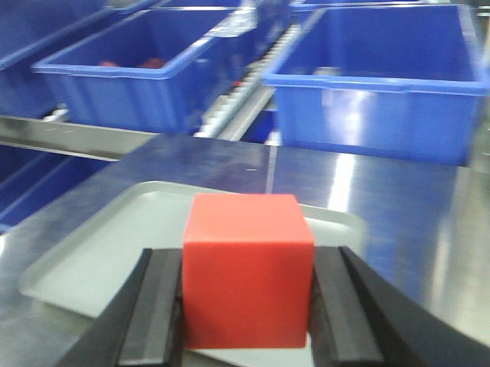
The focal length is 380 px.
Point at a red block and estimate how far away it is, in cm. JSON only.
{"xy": [247, 258], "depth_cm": 9.7}
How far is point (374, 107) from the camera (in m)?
0.609
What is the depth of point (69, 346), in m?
0.357
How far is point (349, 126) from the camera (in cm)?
64.8
